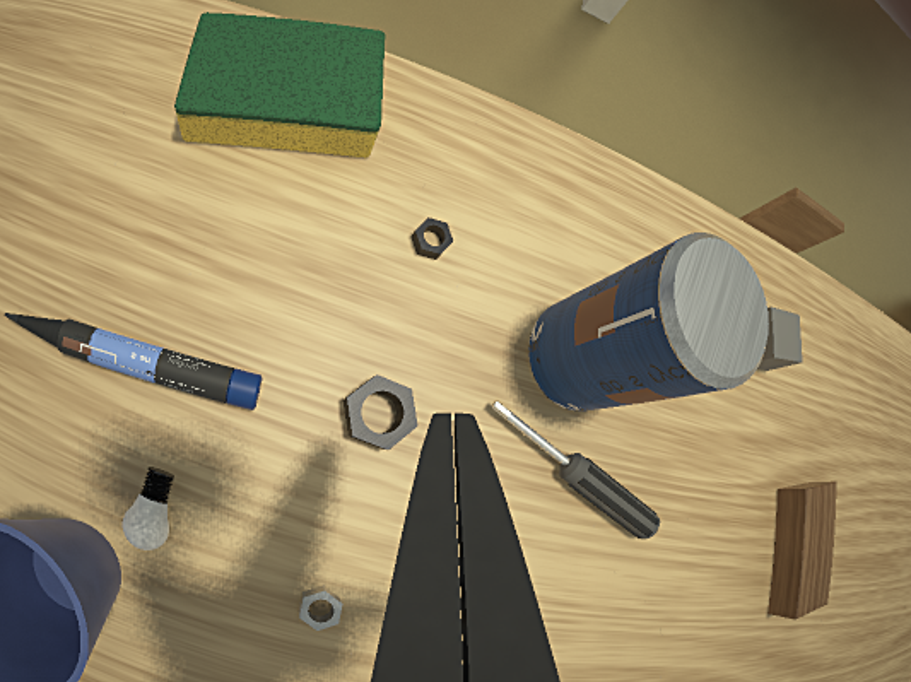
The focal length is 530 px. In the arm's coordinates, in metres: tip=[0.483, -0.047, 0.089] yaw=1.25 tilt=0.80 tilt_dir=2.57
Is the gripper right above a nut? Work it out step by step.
Nut: pixel (399, 402)
Where the gripper would land, going straight down: (368, 427)
Gap right in the picture ≈ 0.013 m
Gap up in the picture ≈ 0.013 m
Picture right, in the arm's axes = (cos(yaw), sin(yaw)) = (cos(1.25), sin(1.25)) = (0.315, 0.949)
Picture up, in the arm's axes = (-sin(yaw), cos(yaw)) = (-0.949, 0.315)
Move = gap right * picture right + gap up * picture up = 0.013 * (0.315, 0.949) + 0.013 * (-0.949, 0.315) = (-0.008, 0.016) m
Target = tip + move = (0.483, -0.047) + (-0.008, 0.016) = (0.475, -0.031) m
Distance to move = sqrt((-0.008)^2 + 0.016^2) = 0.018 m
Lined up (within 0.02 m)? 0.018 < 0.02, so yes
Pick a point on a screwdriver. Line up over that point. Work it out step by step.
Screwdriver: pixel (593, 484)
Where the gripper would land, going straight down: (368, 427)
Gap right in the picture ≈ 0.122 m
Gap up in the picture ≈ -0.031 m
Picture right, in the arm's axes = (cos(yaw), sin(yaw)) = (cos(1.25), sin(1.25)) = (0.315, 0.949)
Picture up, in the arm's axes = (-sin(yaw), cos(yaw)) = (-0.949, 0.315)
Move = gap right * picture right + gap up * picture up = 0.122 * (0.315, 0.949) + (-0.031) * (-0.949, 0.315) = (0.068, 0.106) m
Target = tip + move = (0.483, -0.047) + (0.068, 0.106) = (0.551, 0.059) m
Distance to move = sqrt(0.068^2 + 0.106^2) = 0.126 m
Lined up already (within 0.02 m)? 0.126 >= 0.02, so no
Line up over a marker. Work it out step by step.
Marker: pixel (146, 361)
Where the gripper would land, going straight down: (368, 427)
Gap right in the picture ≈ -0.110 m
Gap up in the picture ≈ 0.020 m
Picture right, in the arm's axes = (cos(yaw), sin(yaw)) = (cos(1.25), sin(1.25)) = (0.315, 0.949)
Picture up, in the arm's axes = (-sin(yaw), cos(yaw)) = (-0.949, 0.315)
Move = gap right * picture right + gap up * picture up = -0.110 * (0.315, 0.949) + 0.020 * (-0.949, 0.315) = (-0.054, -0.098) m
Target = tip + move = (0.483, -0.047) + (-0.054, -0.098) = (0.429, -0.145) m
Distance to move = sqrt((-0.054)^2 + (-0.098)^2) = 0.112 m
Lined up already (within 0.02 m)? 0.112 >= 0.02, so no
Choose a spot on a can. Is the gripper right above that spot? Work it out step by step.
Can: pixel (655, 330)
Where the gripper would land, going straight down: (368, 427)
Gap right in the picture ≈ 0.089 m
Gap up in the picture ≈ 0.034 m
Picture right, in the arm's axes = (cos(yaw), sin(yaw)) = (cos(1.25), sin(1.25)) = (0.315, 0.949)
Picture up, in the arm's axes = (-sin(yaw), cos(yaw)) = (-0.949, 0.315)
Move = gap right * picture right + gap up * picture up = 0.089 * (0.315, 0.949) + 0.034 * (-0.949, 0.315) = (-0.004, 0.095) m
Target = tip + move = (0.483, -0.047) + (-0.004, 0.095) = (0.479, 0.048) m
Distance to move = sqrt((-0.004)^2 + 0.095^2) = 0.095 m
Lined up (within 0.02 m)? 0.095 >= 0.02, so no
